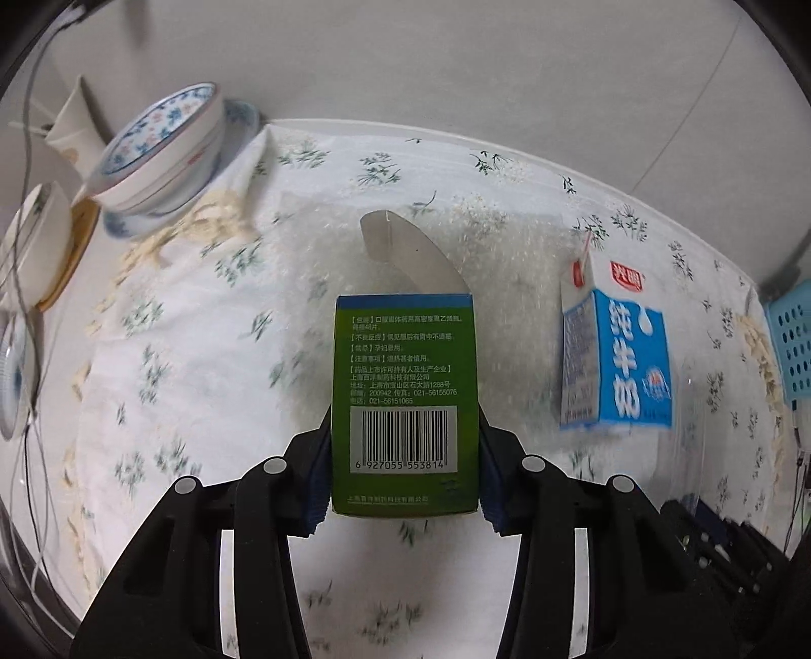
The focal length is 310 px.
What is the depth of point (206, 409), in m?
0.175
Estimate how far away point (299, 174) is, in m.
0.238
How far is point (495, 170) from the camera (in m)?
0.240
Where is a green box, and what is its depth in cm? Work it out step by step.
Pixel: (403, 406)
Edges: (332, 403), (477, 403)
Size in the image = 477 − 332 = 145 px
Physical size ≈ 4.5 cm
Depth = focal length × physical size / size in the image = 310 × 4.5 / 145 = 9.6 cm
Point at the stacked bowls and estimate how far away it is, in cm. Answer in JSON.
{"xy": [163, 152], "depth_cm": 14.7}
